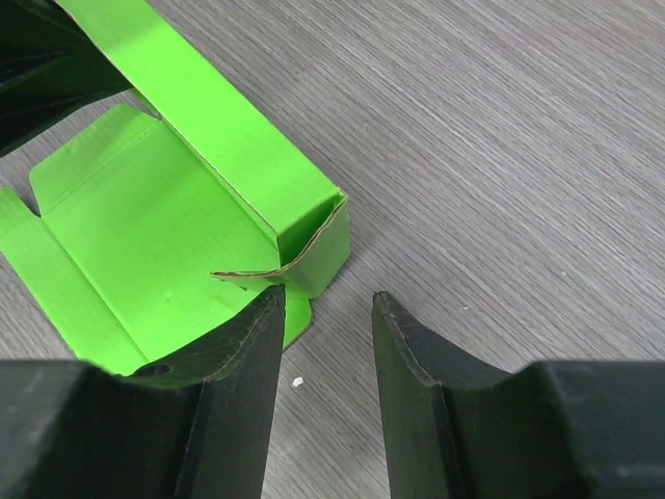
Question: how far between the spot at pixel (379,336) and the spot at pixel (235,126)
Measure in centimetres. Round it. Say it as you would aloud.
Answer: seven centimetres

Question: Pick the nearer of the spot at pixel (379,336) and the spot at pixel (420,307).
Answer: the spot at pixel (379,336)

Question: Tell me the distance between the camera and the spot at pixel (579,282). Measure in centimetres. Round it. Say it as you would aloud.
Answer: nineteen centimetres

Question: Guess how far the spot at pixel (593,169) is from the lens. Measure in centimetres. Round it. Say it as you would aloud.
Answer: twenty centimetres

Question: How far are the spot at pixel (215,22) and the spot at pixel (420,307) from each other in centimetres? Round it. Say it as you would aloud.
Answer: twenty centimetres

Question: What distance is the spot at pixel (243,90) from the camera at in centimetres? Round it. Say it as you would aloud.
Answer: twenty-two centimetres

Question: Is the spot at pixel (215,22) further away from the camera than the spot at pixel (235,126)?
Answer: yes

